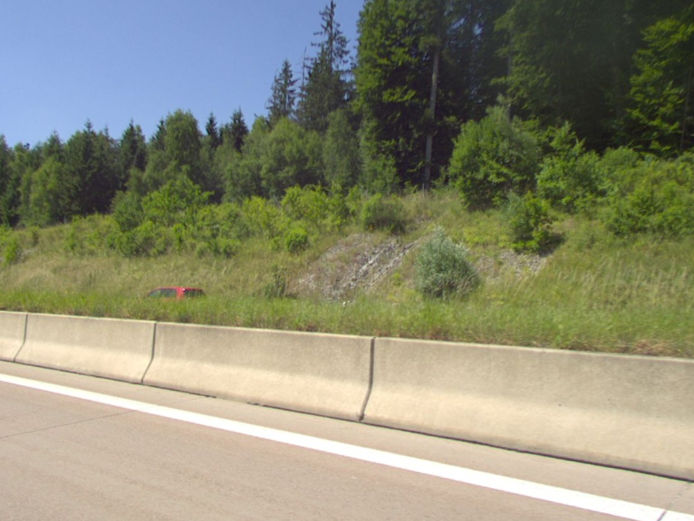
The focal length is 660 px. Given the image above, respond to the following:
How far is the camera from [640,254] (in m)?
31.4

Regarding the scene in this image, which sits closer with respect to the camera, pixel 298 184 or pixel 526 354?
pixel 526 354

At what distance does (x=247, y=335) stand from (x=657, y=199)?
100.0 feet

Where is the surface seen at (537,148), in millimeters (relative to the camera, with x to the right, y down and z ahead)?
(11451, -6599, 41787)

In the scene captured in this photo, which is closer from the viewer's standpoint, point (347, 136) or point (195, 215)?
point (195, 215)

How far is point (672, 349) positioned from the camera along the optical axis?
5424 mm

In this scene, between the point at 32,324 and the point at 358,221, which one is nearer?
the point at 32,324

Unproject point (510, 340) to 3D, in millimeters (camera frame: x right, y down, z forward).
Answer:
(1458, 701, 6188)

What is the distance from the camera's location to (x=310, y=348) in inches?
280

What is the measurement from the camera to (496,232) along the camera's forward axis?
1520 inches

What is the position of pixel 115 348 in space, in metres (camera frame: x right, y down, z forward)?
(-3.29, 1.21, 9.07)

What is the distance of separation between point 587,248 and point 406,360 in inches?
1147

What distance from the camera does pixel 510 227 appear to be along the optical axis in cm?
3912

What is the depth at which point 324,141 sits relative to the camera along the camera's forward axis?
250ft

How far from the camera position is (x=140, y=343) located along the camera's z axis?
882 cm

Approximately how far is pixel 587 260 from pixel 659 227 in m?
3.77

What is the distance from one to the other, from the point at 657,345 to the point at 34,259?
70.5 m

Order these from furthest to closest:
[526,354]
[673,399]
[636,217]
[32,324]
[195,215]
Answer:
[195,215]
[636,217]
[32,324]
[526,354]
[673,399]

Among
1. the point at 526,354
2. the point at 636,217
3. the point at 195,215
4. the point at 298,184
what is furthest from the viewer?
the point at 298,184

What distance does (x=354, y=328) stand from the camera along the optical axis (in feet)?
23.7

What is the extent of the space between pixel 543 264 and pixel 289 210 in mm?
24911

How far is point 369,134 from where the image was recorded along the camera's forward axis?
63.5 metres

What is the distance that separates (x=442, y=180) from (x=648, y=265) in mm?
29304
